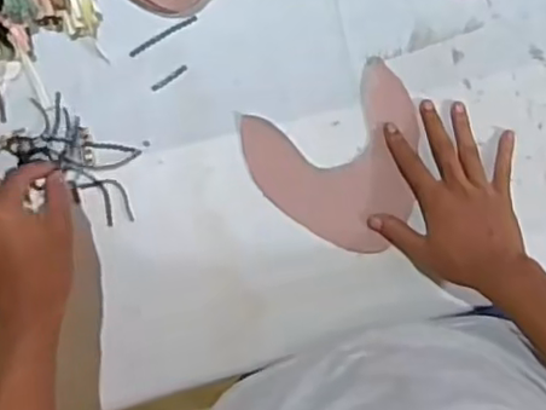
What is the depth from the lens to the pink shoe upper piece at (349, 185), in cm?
69.8
